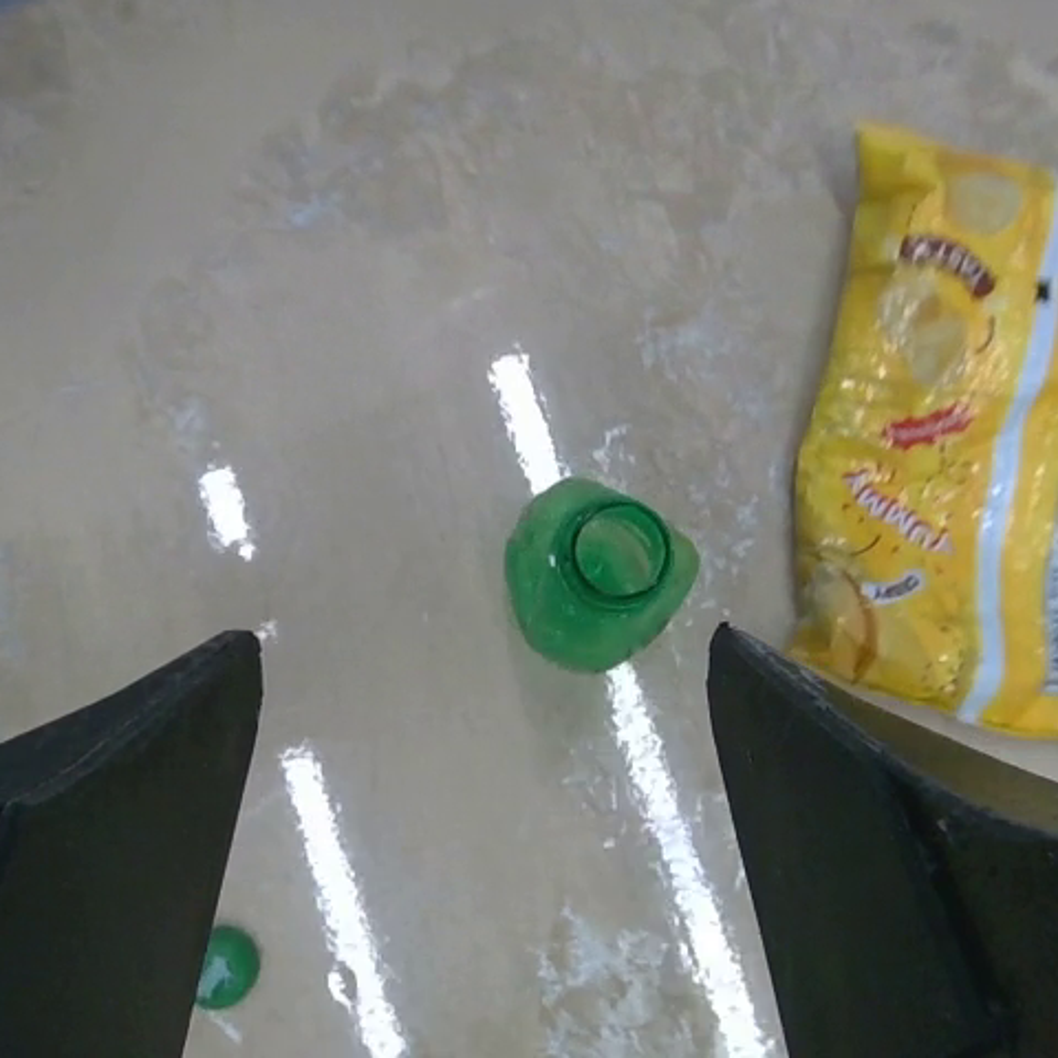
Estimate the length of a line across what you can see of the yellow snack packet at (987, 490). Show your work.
Actual size ≈ 22.4 cm
Edges: (984, 724), (992, 158)
Size in the image = √((992 − 984)² + (724 − 158)²) = 566 px
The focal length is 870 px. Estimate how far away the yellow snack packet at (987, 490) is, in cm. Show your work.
Distance from the camera = focal length × actual size ÷ size in the image = 870 × 22.4 ÷ 566 = 34.4 cm
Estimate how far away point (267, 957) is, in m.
0.357
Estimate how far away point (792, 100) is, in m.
0.393
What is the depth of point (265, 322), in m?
0.392
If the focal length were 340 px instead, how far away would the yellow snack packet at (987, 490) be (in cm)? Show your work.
Distance from the camera = focal length × actual size ÷ size in the image = 340 × 22.4 ÷ 566 = 13.5 cm
